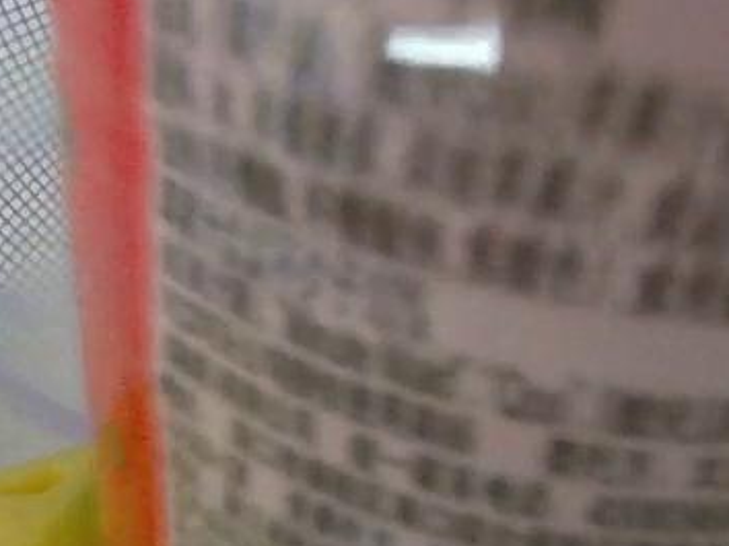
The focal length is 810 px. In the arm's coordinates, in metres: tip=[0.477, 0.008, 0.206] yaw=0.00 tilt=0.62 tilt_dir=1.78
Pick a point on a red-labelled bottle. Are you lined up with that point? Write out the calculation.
Red-labelled bottle: pixel (546, 240)
Going straight down, the gripper lands at: (429, 485)
Gap right in the image ≈ 0.014 m
Gap up in the image ≈ 0.025 m
Image right, in the arm's axes = (cos(yaw), sin(yaw)) = (cos(0.00), sin(0.00)) = (1.000, 0.000)
Image up, in the arm's axes = (-sin(yaw), cos(yaw)) = (0.000, 1.000)
Move = gap right × image right + gap up × image up = 0.014 × (1.000, 0.000) + 0.025 × (0.000, 1.000) = (0.014, 0.025) m
Goal = tip + move = (0.477, 0.008) + (0.014, 0.025) = (0.491, 0.033) m
Length of the move = √(0.014² + 0.025²) = 0.029 m
Lined up (within 0.02 m)? 0.029 ≥ 0.02, so no
